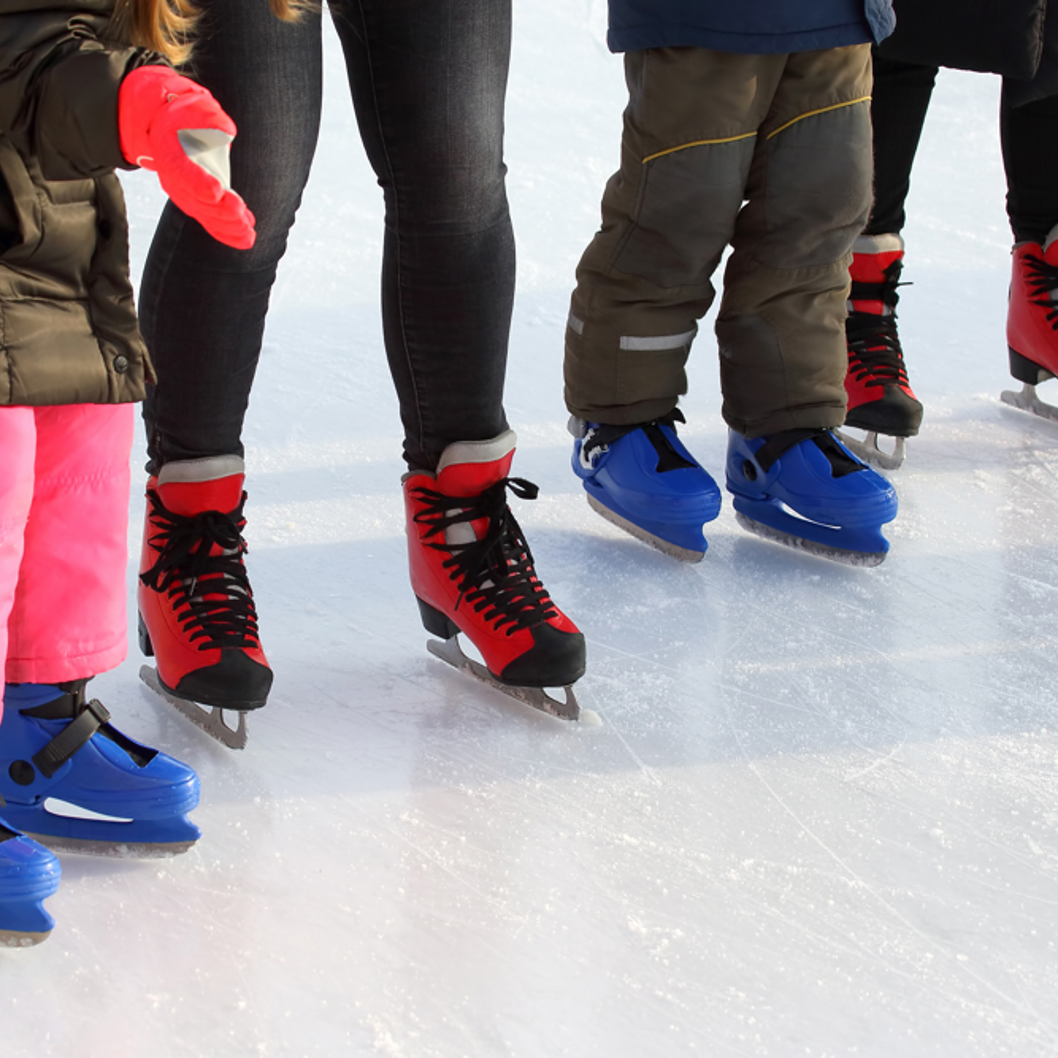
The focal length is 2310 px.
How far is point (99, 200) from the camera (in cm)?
194.1
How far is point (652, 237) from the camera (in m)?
2.651
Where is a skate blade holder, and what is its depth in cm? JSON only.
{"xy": [505, 689], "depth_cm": 238.3}
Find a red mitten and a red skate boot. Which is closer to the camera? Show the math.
Red mitten: pixel (184, 149), depth ≈ 169.7 cm
Red skate boot: pixel (200, 595), depth ≈ 227.4 cm
Depths: 169.7 < 227.4
Closer to the camera: red mitten
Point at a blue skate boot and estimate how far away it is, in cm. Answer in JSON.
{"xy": [84, 778], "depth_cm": 206.0}
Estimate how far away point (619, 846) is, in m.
2.108
